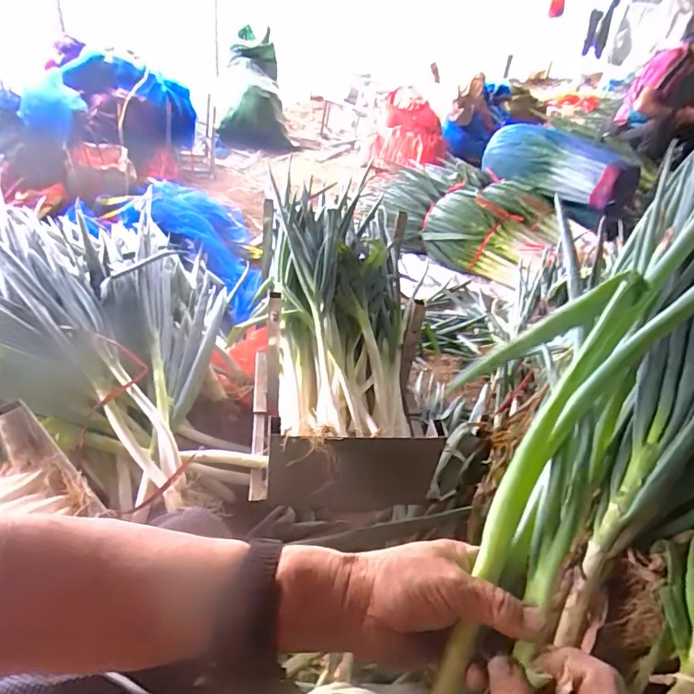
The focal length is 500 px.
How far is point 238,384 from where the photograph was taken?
1.075 meters

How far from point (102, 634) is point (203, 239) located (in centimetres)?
159.5

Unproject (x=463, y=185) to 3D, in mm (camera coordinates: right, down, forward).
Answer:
(443, -616, 1908)

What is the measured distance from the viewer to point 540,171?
7.158ft

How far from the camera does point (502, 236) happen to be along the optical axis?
1990mm

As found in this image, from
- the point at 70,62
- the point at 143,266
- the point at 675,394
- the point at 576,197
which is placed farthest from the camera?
the point at 70,62

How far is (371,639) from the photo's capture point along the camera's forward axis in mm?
288

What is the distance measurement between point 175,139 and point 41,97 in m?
0.526

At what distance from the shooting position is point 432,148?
2.721m

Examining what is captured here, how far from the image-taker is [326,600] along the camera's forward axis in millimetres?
289

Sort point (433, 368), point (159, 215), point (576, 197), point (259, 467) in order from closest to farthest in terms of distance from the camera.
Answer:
point (259, 467)
point (433, 368)
point (159, 215)
point (576, 197)

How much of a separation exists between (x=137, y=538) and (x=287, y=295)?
704 millimetres

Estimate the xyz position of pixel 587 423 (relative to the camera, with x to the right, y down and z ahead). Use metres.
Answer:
(0.164, 0.052, 0.342)

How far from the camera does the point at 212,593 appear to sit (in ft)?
0.925

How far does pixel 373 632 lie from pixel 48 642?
0.584 ft

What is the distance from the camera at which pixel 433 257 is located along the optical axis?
197.7cm

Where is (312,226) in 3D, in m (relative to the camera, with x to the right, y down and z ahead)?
(-0.076, -0.263, 1.086)

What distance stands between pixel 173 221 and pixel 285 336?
95.4 centimetres

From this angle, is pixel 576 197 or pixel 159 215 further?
pixel 576 197

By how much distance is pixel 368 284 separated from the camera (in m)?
1.061

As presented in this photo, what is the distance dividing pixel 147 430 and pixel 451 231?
1.385m

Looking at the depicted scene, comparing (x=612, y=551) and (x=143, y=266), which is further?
(x=143, y=266)
